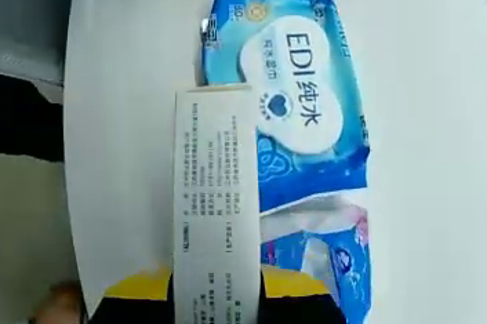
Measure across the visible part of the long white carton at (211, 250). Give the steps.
Real size ≈ 2.7 cm
Edge pixels: (174, 250), (260, 250)
Size in pixels = 260 − 174 = 86 px
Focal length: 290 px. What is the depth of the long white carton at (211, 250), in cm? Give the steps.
Depth = focal length × real size ÷ size in pixels = 290 × 2.7 ÷ 86 = 9.1 cm
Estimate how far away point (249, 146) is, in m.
0.10
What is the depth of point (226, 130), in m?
0.10
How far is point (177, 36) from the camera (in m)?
0.26
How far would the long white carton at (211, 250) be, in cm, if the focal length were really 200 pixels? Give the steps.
Depth = focal length × real size ÷ size in pixels = 200 × 2.7 ÷ 86 = 6.3 cm
